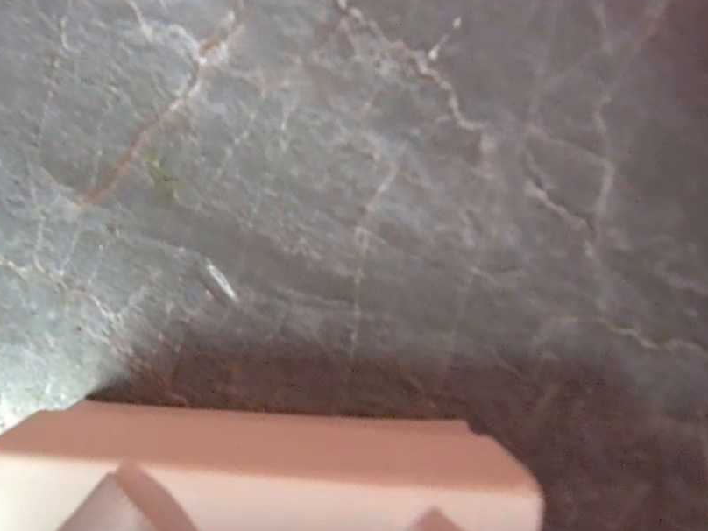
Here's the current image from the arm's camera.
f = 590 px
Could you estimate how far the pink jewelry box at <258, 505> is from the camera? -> 7.2 centimeters
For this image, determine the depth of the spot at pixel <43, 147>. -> 10.4 centimeters
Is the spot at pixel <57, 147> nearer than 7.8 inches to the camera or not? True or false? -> true
